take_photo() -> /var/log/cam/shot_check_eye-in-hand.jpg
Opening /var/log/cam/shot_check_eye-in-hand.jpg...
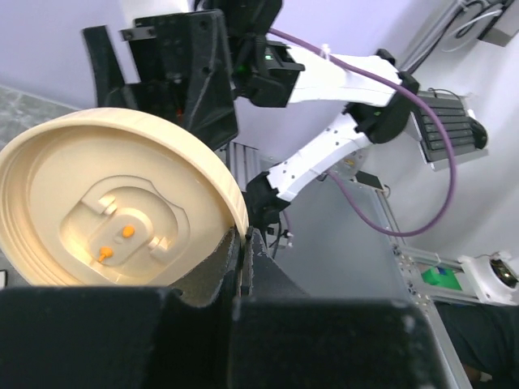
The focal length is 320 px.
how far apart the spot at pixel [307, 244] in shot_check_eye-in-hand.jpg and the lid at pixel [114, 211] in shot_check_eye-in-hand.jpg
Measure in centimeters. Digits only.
67.5
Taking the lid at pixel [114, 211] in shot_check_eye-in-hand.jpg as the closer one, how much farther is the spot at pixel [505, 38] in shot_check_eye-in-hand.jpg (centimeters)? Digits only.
57.5
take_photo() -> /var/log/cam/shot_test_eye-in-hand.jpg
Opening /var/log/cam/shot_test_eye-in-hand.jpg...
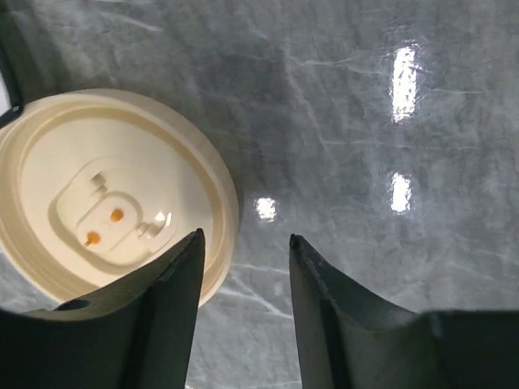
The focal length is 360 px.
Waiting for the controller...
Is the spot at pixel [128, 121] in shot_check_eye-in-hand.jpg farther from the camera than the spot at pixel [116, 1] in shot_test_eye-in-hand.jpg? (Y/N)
N
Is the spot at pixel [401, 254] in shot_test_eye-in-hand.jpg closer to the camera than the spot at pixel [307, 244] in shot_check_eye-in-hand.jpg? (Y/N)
Y
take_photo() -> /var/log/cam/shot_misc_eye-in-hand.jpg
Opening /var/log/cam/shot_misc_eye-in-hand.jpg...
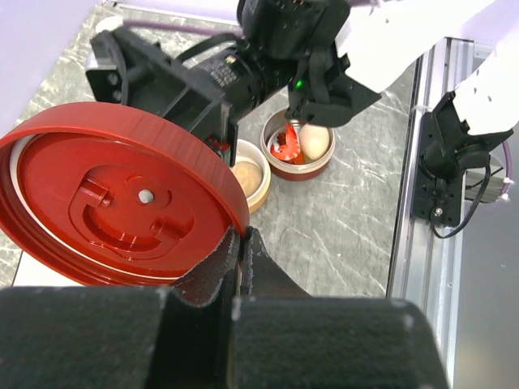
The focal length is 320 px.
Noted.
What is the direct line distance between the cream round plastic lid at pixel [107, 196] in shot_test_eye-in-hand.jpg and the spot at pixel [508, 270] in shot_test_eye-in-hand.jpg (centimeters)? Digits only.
19.8
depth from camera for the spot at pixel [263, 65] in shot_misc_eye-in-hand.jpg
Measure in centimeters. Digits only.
26.2
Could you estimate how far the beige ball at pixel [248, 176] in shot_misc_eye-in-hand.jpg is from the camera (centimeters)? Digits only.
47.4
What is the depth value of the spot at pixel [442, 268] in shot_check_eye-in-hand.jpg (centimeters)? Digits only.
96.8
